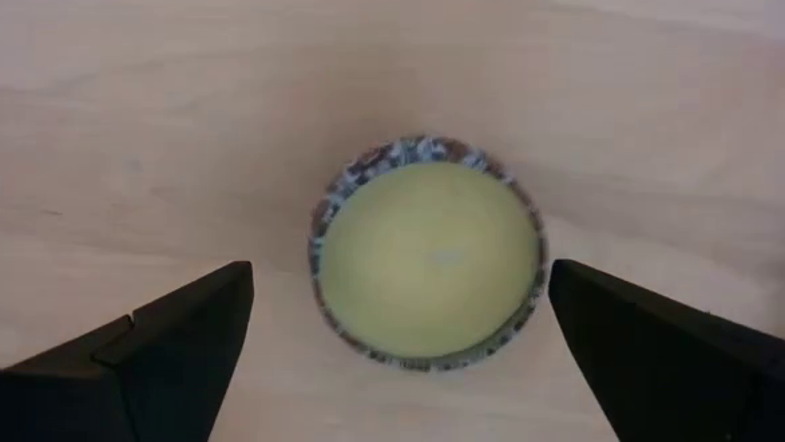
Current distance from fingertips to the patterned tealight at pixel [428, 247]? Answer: 1.1 centimeters
